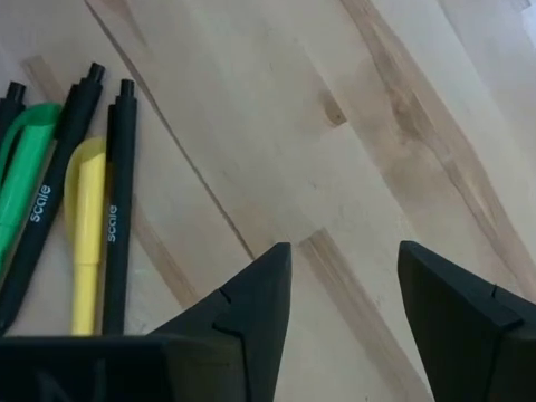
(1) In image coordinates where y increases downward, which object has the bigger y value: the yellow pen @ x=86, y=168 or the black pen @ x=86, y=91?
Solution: the yellow pen
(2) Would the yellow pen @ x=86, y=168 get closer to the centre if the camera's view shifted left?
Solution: yes
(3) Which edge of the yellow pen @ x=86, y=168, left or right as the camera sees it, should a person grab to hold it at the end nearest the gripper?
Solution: right
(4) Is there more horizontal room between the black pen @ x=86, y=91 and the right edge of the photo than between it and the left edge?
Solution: yes
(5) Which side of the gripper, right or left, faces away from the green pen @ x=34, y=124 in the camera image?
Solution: right
